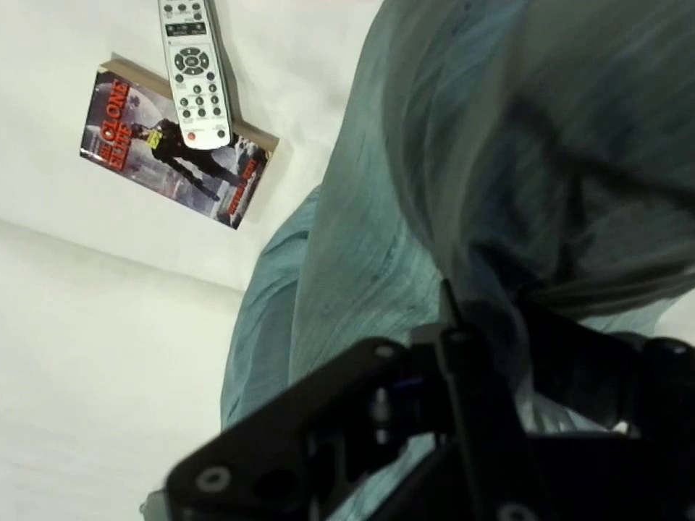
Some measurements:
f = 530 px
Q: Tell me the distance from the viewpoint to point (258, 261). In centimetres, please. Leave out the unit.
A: 63.2
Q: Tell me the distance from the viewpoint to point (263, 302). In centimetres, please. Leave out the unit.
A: 59.3
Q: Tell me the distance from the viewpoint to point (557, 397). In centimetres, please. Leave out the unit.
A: 11.0
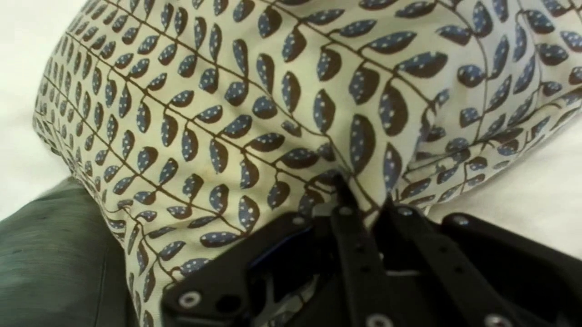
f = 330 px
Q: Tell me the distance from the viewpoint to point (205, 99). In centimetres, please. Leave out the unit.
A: 19.6
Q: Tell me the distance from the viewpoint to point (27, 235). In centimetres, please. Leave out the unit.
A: 29.4
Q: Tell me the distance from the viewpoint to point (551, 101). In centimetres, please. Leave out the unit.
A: 20.2
